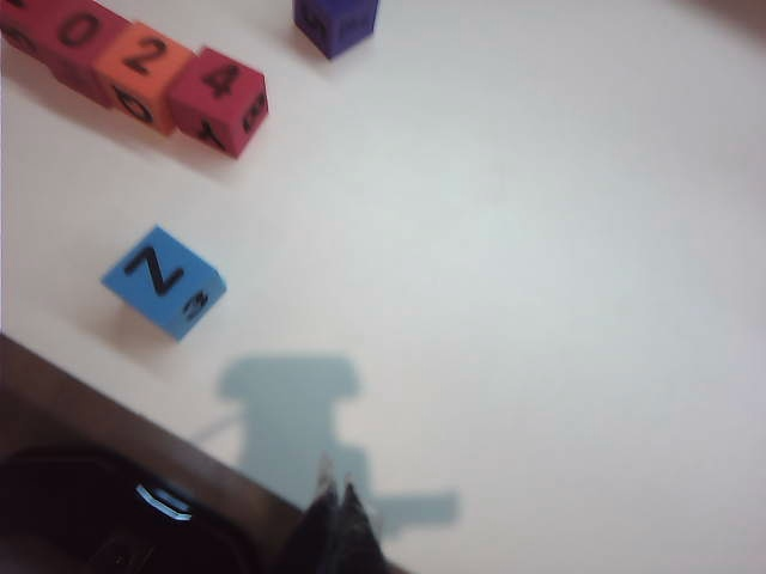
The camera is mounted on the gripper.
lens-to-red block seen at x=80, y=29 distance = 396 mm
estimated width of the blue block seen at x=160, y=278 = 63 mm
